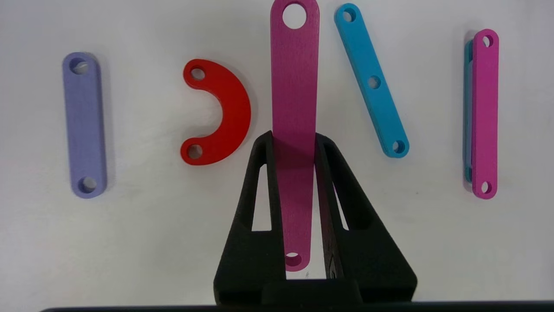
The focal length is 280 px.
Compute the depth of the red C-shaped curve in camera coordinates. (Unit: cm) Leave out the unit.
18.5
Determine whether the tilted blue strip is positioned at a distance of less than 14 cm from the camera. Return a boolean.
False
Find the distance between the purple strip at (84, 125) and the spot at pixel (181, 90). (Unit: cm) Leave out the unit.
6.1
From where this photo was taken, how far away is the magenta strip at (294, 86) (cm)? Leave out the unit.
11.2
